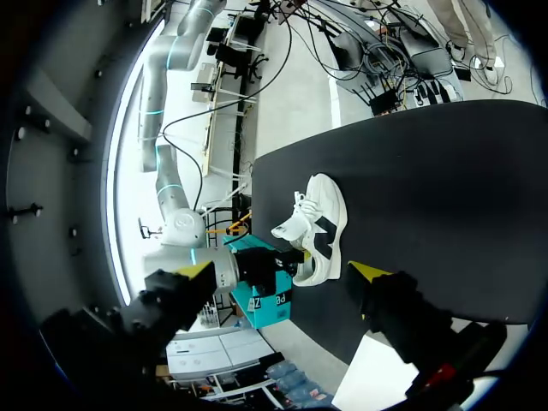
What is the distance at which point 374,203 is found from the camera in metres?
0.356

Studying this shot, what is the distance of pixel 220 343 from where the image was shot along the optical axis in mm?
2404

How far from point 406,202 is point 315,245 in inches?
8.81

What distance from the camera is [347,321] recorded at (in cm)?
39.5

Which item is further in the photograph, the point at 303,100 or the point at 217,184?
the point at 217,184

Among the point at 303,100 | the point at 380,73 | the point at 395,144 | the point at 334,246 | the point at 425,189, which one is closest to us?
the point at 425,189

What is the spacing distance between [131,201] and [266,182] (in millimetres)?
3123

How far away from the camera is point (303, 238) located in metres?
0.416

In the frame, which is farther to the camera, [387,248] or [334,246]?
[334,246]

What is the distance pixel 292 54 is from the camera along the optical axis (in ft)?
6.152

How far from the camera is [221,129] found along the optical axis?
3318 millimetres

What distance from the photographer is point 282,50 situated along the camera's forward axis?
2.059 meters

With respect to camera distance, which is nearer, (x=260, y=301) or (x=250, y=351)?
(x=260, y=301)

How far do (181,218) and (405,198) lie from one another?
0.474 m

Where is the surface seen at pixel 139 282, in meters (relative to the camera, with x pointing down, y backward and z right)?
(1.625, -2.551, -2.780)

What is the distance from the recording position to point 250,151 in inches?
118.66

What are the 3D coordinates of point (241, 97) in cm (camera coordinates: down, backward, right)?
(-196.3, -294.8, -70.3)

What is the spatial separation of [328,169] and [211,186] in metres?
3.128

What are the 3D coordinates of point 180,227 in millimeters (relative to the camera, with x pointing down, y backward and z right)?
(56, -348, -213)

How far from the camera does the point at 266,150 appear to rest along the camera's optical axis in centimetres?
249.1

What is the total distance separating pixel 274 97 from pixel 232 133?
144.4 cm

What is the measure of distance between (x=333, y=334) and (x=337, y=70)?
1.319 meters

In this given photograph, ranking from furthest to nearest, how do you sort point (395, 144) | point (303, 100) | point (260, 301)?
1. point (303, 100)
2. point (260, 301)
3. point (395, 144)
